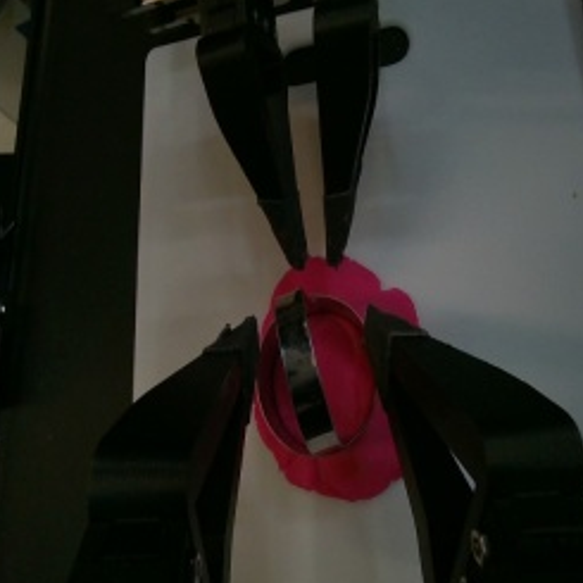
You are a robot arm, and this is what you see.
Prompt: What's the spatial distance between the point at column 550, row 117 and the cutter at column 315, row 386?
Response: 18.0 cm

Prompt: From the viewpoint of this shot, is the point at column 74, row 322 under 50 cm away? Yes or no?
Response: yes

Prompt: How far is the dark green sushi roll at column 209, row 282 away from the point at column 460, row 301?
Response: no dark green sushi roll in view

